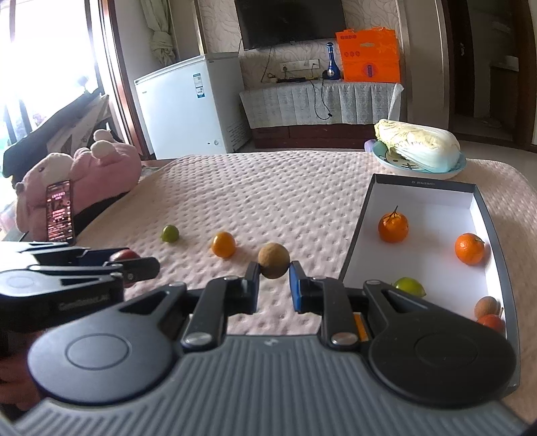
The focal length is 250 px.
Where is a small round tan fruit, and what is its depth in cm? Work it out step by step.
Position in the image: (273, 258)
Edge pixels: (269, 242), (279, 277)
Apparent size = √((279 − 269)² + (277 − 242)²) = 36 px
Physical size ≈ 2.1 cm
Distance = focal length × physical size ÷ apparent size = 250 × 2.1 ÷ 36 = 14.6 cm
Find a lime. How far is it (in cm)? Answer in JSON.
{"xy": [407, 282], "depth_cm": 20.4}
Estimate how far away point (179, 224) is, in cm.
41.3
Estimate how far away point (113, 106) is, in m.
1.962
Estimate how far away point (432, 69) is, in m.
1.498
